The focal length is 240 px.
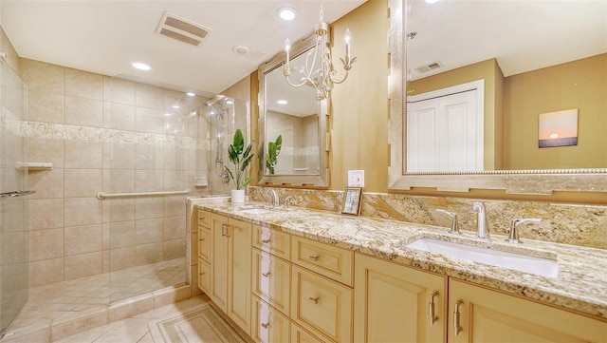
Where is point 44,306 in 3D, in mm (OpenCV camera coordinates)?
(-2090, 1085, 1952)

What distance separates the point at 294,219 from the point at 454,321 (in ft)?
2.92

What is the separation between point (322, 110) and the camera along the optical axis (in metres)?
1.82

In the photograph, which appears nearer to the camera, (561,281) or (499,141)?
(561,281)

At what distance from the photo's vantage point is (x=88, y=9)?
5.32ft

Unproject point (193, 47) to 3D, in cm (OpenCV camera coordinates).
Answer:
(-95, -108, 211)

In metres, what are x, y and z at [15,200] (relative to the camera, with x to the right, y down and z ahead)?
(-2.27, 0.22, 1.91)

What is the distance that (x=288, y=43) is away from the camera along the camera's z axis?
142 cm

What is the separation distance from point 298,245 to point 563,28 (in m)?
1.40

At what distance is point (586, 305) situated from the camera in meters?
0.49

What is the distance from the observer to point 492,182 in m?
1.06

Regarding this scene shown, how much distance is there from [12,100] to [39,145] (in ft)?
2.04

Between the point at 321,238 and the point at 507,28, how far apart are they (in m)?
1.23

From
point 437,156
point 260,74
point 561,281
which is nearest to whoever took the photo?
point 561,281

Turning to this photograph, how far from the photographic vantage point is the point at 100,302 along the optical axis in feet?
6.63

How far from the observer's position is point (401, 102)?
136cm

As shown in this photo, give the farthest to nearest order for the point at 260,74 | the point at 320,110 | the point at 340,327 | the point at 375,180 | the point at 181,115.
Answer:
1. the point at 181,115
2. the point at 260,74
3. the point at 320,110
4. the point at 375,180
5. the point at 340,327

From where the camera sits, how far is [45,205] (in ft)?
7.79

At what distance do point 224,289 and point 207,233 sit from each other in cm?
48

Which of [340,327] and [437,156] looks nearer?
[340,327]

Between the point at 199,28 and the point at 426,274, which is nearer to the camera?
the point at 426,274

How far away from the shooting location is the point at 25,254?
7.04ft

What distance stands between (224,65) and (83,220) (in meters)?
2.19
